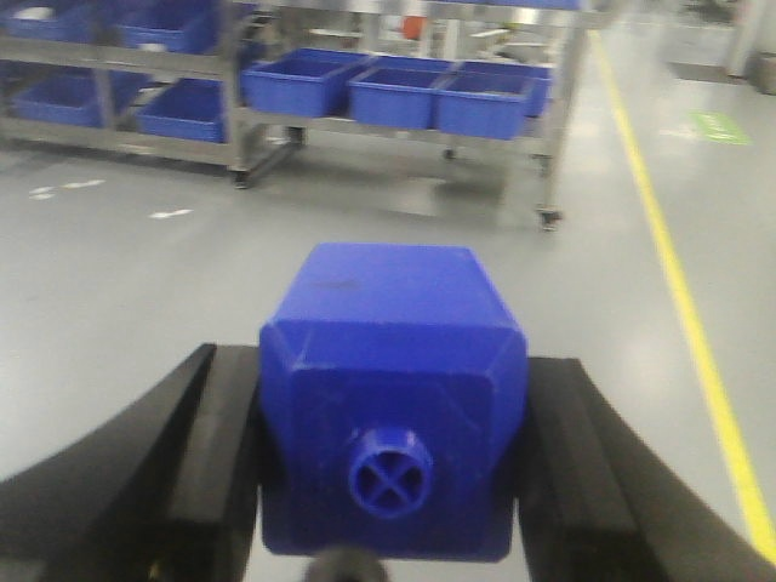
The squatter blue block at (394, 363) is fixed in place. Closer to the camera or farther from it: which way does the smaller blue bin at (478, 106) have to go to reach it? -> Closer.
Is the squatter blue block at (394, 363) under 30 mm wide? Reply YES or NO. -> NO.
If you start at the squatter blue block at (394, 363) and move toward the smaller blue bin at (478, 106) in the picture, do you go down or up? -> Up.
